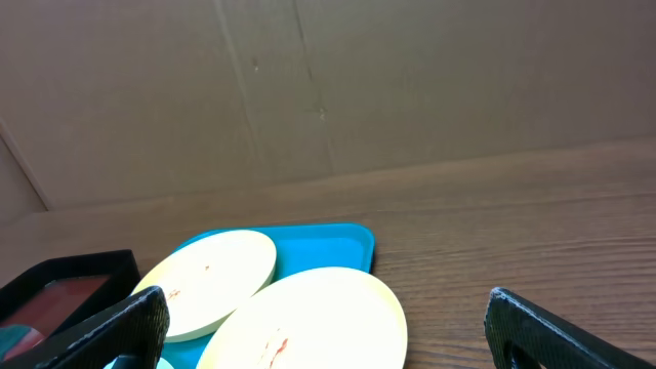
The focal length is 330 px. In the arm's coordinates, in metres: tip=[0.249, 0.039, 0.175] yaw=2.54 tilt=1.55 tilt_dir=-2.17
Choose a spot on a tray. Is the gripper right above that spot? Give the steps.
Tray: at (313, 245)
Spot straight below the gripper: below the image
Gap right in the image ~ -0.062 m
Gap up in the image ~ 0.299 m
Image right, in the arm's axes = (cos(yaw), sin(yaw)) = (cos(2.54), sin(2.54)) = (-0.824, 0.566)
Image up, in the arm's axes = (-sin(yaw), cos(yaw)) = (-0.566, -0.824)
Move = gap right * image right + gap up * image up = -0.062 * (-0.824, 0.566) + 0.299 * (-0.566, -0.824) = (-0.118, -0.281) m
Goal = tip + move = (0.249, 0.039) + (-0.118, -0.281) = (0.131, -0.242) m
Length of the move = sqrt((-0.118)**2 + (-0.281)**2) = 0.305 m
Lined up (within 0.02 m)? 0.305 >= 0.02, so no
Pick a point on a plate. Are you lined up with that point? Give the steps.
Plate: at (322, 321)
Spot straight below the gripper: below the image
Gap right in the image ~ -0.046 m
Gap up in the image ~ 0.164 m
Image right, in the arm's axes = (cos(yaw), sin(yaw)) = (cos(2.54), sin(2.54)) = (-0.824, 0.566)
Image up, in the arm's axes = (-sin(yaw), cos(yaw)) = (-0.566, -0.824)
Move = gap right * image right + gap up * image up = -0.046 * (-0.824, 0.566) + 0.164 * (-0.566, -0.824) = (-0.055, -0.161) m
Goal = tip + move = (0.249, 0.039) + (-0.055, -0.161) = (0.194, -0.122) m
Length of the move = sqrt((-0.055)**2 + (-0.161)**2) = 0.170 m
Lined up (within 0.02 m)? 0.170 >= 0.02, so no
